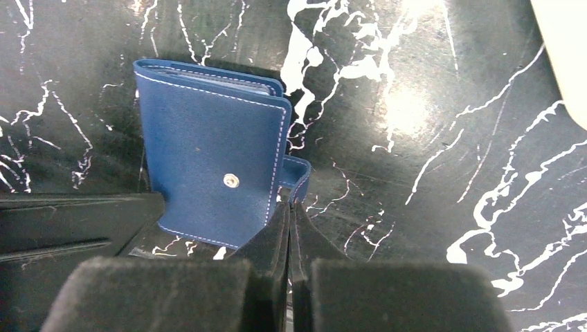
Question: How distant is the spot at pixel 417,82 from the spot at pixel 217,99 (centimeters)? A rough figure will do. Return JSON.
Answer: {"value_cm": 9}

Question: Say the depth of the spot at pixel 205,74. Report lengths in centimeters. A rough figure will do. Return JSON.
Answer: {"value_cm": 15}

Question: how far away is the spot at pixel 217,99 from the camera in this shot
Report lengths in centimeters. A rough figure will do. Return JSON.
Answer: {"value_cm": 14}

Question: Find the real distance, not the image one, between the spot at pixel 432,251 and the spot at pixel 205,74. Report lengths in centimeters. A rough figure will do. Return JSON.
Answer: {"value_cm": 18}

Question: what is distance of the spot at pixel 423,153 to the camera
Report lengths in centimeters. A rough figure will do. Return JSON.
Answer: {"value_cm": 16}

